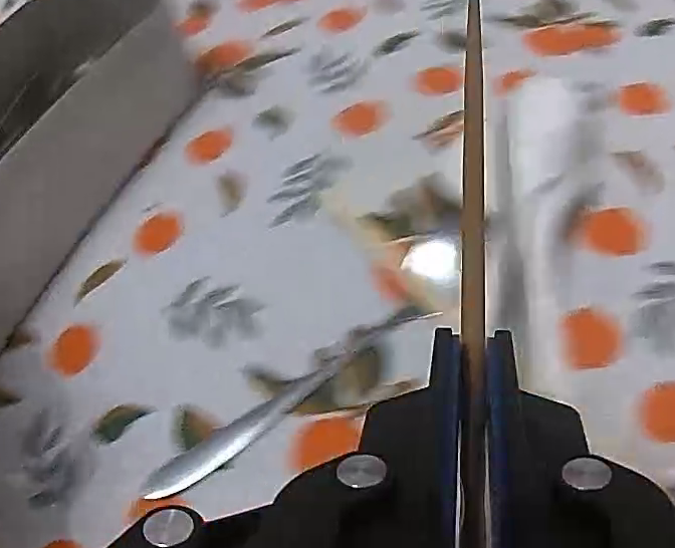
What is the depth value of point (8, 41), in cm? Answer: 29.5 centimeters.
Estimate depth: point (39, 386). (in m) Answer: 0.208 meters.
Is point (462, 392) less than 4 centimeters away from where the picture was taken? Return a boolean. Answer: False
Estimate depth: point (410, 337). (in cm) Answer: 18.7 centimeters.
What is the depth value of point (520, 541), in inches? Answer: 2.8 inches.
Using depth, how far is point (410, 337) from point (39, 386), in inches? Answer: 5.4 inches.
